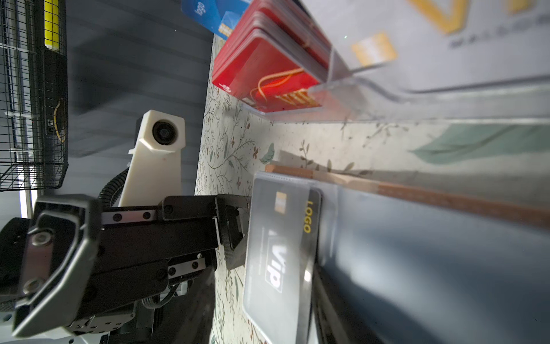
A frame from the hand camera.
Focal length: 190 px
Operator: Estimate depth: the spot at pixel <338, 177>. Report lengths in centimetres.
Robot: 9.4 cm
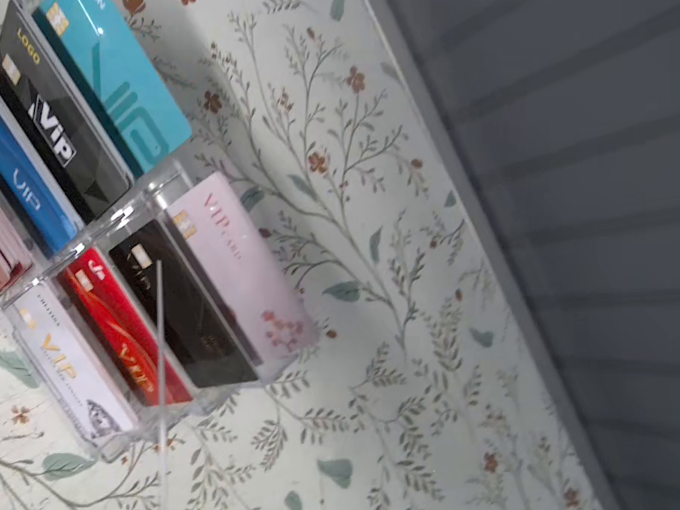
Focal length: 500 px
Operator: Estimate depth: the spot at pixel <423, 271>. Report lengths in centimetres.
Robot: 43.8 cm
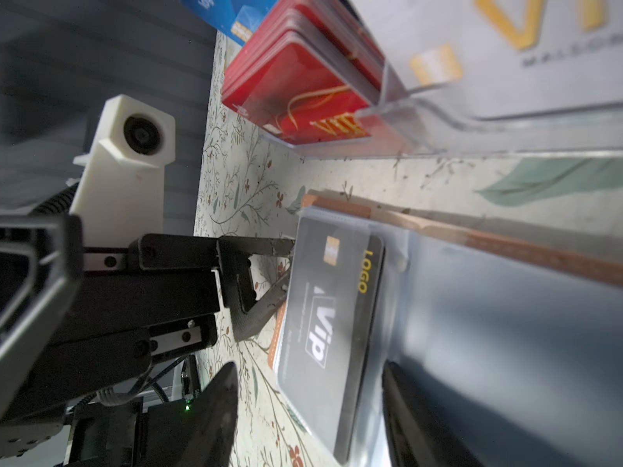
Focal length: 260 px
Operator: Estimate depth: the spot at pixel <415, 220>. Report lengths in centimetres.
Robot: 9.3 cm
